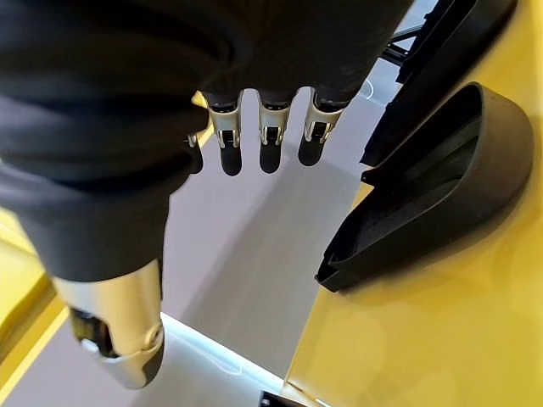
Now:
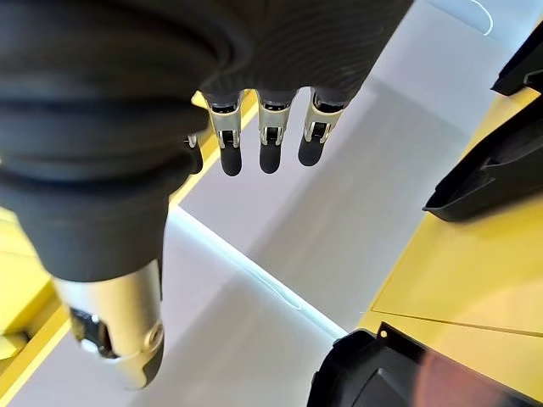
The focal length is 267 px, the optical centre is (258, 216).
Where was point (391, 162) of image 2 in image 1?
[309, 216]
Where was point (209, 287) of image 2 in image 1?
hidden
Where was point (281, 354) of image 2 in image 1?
out of view
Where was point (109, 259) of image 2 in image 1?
on the gripper
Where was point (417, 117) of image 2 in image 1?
[325, 174]
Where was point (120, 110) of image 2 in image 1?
on the gripper
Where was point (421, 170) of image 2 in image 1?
[336, 220]
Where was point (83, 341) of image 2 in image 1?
on the gripper
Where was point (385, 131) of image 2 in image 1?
[300, 189]
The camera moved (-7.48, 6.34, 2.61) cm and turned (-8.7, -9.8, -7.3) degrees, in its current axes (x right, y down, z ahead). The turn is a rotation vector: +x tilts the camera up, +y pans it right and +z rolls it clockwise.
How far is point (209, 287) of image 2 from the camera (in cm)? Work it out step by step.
In image 1: hidden, so can't triangulate
Estimated depth ≈ 70.3 cm
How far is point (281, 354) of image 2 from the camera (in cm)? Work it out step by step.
In image 1: out of view, so can't triangulate
Estimated depth ≈ 66.7 cm
